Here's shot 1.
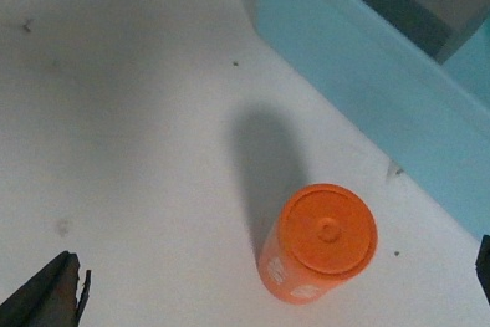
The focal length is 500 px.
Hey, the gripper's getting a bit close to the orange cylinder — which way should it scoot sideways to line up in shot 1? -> right
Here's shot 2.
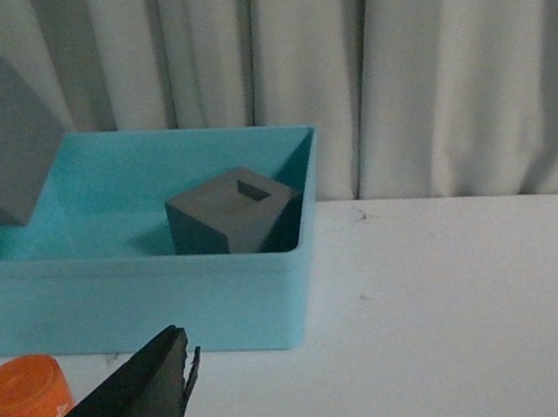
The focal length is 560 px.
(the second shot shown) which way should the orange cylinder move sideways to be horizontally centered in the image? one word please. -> right
